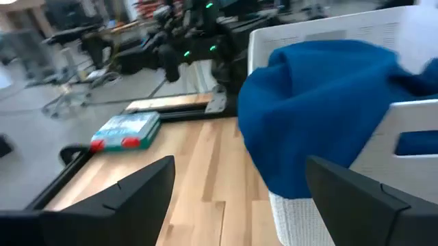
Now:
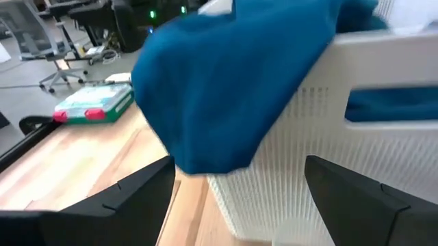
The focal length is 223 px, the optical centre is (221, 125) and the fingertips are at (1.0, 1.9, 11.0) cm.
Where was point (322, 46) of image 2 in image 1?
[384, 111]
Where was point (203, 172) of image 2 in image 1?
[299, 197]
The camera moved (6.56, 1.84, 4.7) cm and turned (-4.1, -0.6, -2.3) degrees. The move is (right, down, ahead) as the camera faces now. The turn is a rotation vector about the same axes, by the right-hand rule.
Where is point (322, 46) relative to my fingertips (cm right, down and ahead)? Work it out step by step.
In image 1: (384, 111)
Lens distortion: small
Corrected for the turn = (384, 111) rotated by (4.1, 0.6, 2.3) degrees = (389, 101)
Disparity in x = 389 - 322 = 67 px
Pixels from centre = 389 - 221 = 168 px
Depth = (focal length × move right - pixels from centre × move ahead) / disparity = (223 × 6.56 - 168 × 4.7) / 67 = (1462.88 - 789.6) / 67 = 673.28 / 67 = 10.0 cm
Right of the camera = (x - centre x) × depth / focal length = (322 - 221) × 10.0 / 223 = 4.5 cm
Down from the camera = (y - centre y) × depth / focal length = (46 - 125) × 10.0 / 223 = -3.5 cm
From the fingertips = (right, down, depth) - fingertips = (4.5, -3.5, 10.0) - (1.0, 1.9, 11.0) = (3.5, -5.4, -1.0) cm
If I closed now, would that point be between the fingertips? no
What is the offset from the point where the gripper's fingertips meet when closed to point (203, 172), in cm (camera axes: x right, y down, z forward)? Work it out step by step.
In image 1: (299, 197)
Lens distortion: small
Corrected for the turn = (299, 197) rotated by (4.1, 0.6, 2.3) degrees = (297, 183)
Disparity in x = 297 - 203 = 94 px
Pixels from centre = 297 - 221 = 76 px
Depth = (focal length × move right - pixels from centre × move ahead) / disparity = (223 × 6.56 - 76 × 4.7) / 94 = (1462.88 - 357.2) / 94 = 1105.68 / 94 = 11.8 cm
Right of the camera = (x - centre x) × depth / focal length = (203 - 221) × 11.8 / 223 = -1.0 cm
Down from the camera = (y - centre y) × depth / focal length = (172 - 125) × 11.8 / 223 = 2.5 cm
From the fingertips = (right, down, depth) - fingertips = (-1.0, 2.5, 11.8) - (1.0, 1.9, 11.0) = (-2.0, 0.6, 0.8) cm
If I closed now, would that point be between the fingertips? yes
